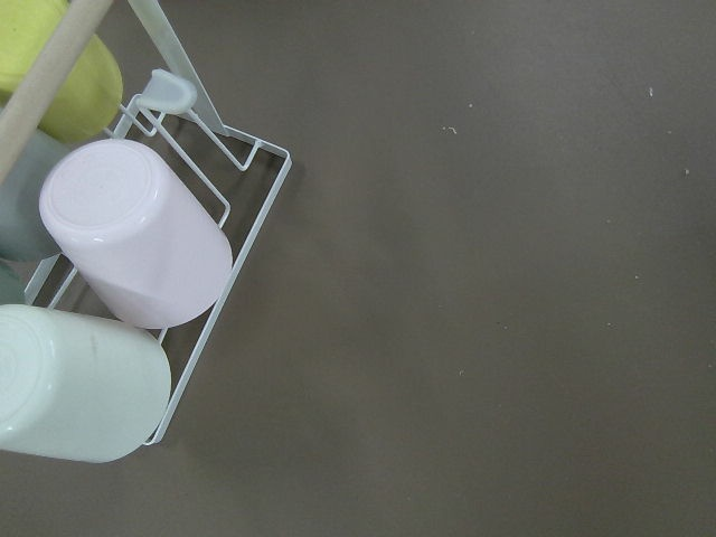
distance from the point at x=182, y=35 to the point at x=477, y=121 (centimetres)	25.1
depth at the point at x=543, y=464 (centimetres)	35.5
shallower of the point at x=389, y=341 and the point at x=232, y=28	point at x=389, y=341
